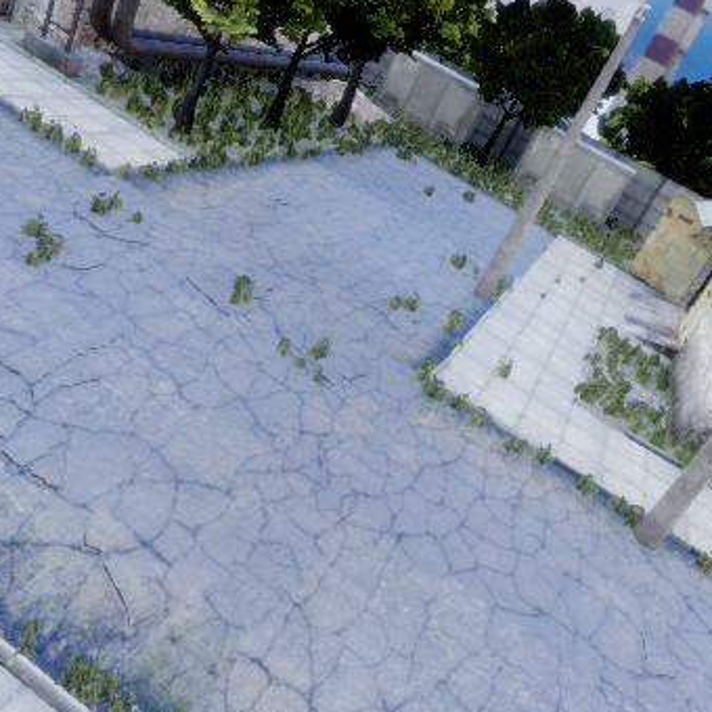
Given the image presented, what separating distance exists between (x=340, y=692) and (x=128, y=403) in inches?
196

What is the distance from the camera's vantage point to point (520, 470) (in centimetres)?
1315

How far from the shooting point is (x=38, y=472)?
890 centimetres

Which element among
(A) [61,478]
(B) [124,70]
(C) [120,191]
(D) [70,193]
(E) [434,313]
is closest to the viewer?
(A) [61,478]

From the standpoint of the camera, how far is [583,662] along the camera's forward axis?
32.7ft

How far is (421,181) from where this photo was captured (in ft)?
89.4

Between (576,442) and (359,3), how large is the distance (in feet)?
48.7

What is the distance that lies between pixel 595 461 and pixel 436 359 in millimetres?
4094

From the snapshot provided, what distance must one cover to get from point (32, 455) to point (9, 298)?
3.42m

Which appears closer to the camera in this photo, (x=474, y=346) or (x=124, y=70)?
(x=474, y=346)

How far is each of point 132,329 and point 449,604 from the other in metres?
6.72

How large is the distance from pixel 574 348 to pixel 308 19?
12.5m

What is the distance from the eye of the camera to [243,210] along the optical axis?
17.6 meters

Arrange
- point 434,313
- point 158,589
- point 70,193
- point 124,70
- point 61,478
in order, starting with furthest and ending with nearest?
point 124,70 > point 434,313 > point 70,193 > point 61,478 > point 158,589

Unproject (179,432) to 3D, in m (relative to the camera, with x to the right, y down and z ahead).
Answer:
(-2.53, 1.03, 10.42)

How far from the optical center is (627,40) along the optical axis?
50.3 feet

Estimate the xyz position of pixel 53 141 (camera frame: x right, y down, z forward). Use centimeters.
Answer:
(-718, -525, 1628)

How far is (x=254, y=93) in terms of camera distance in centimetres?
2702

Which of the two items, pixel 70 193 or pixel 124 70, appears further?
pixel 124 70

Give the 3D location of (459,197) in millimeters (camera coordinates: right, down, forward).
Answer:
(4491, -6817, 27571)

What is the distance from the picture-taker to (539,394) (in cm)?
1598

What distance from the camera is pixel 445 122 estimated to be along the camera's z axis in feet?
114

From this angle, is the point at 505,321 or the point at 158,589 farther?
the point at 505,321
